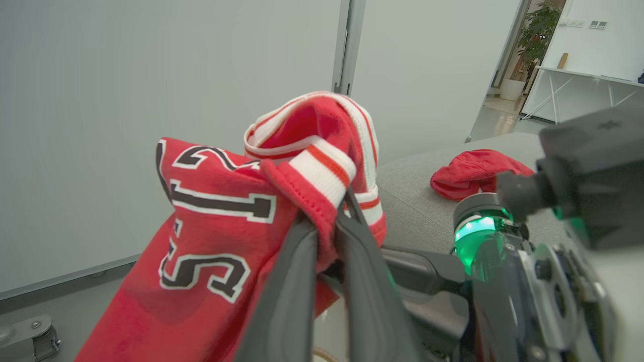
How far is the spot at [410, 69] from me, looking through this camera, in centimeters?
About 87.2 cm.
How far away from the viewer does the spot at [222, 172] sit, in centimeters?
About 10.5 cm.
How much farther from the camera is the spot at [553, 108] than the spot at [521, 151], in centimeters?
About 245.5 cm.
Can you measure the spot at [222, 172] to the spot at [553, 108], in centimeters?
About 456.6 cm.
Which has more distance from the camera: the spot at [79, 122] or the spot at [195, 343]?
The spot at [79, 122].
